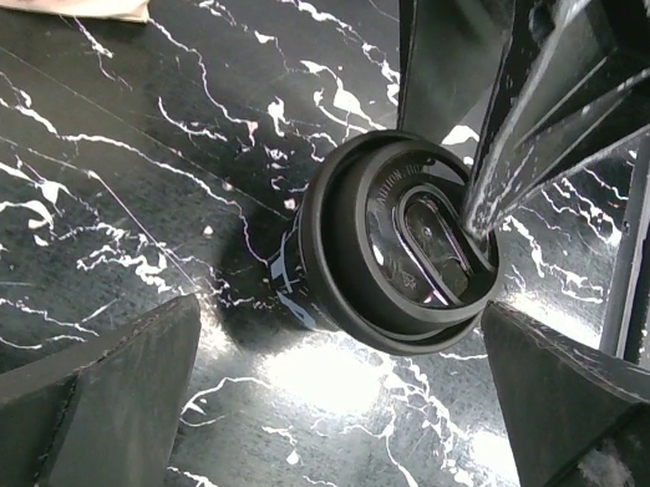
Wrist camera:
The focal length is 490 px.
Query: Who's closer to the camera, the surface at [594, 302] or the surface at [478, 29]?
Result: surface at [478, 29]
Query: What's the camera depth reading for the surface at [135, 391] in centimeters? No need to be exact.
Result: 10
Query: what is distance of the surface at [31, 67] to the camera
(Unit: centimeters) No need to be exact.
Result: 24
